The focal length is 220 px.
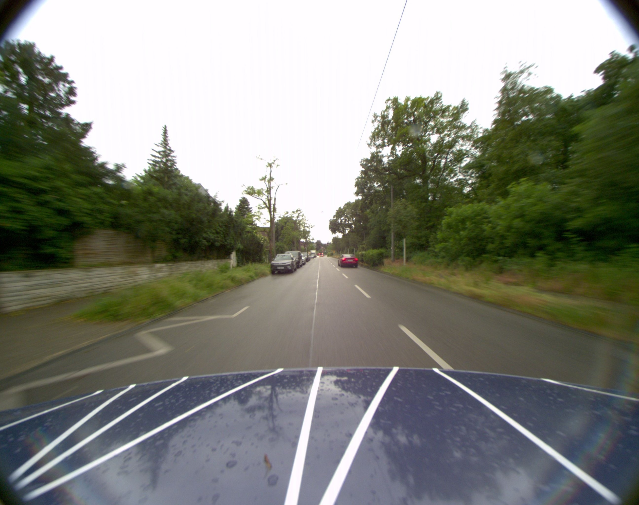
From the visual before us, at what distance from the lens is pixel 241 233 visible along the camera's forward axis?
21836mm

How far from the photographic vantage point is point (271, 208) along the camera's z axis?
24.9 m

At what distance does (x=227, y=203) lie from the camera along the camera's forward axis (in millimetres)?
19370

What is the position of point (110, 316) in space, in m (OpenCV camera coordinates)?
(-5.24, 1.53, 5.58)

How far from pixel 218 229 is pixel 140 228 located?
239 inches

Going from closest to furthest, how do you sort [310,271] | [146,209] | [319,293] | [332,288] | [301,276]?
1. [319,293]
2. [332,288]
3. [146,209]
4. [301,276]
5. [310,271]

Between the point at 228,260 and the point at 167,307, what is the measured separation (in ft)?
47.4

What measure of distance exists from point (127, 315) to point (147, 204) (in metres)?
9.50

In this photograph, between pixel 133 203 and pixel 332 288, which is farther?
pixel 133 203

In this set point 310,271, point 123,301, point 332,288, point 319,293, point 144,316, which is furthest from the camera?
point 310,271

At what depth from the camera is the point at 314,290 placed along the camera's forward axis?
1022 centimetres

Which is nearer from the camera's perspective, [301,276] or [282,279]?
[282,279]

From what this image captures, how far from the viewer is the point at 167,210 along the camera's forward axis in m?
12.3

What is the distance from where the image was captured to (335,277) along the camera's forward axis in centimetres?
1468

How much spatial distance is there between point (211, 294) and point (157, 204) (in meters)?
6.77

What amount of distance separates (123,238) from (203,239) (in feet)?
15.8

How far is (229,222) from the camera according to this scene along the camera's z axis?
17.6m

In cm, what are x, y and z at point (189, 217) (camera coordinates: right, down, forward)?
(-732, -209, 1250)

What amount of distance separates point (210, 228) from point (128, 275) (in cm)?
501

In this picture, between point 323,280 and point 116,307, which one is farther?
point 323,280

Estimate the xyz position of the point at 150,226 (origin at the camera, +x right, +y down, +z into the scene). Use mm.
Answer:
(-7943, -1317, 10490)

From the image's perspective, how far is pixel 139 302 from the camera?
6.23 meters

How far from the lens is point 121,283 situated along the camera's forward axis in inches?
376
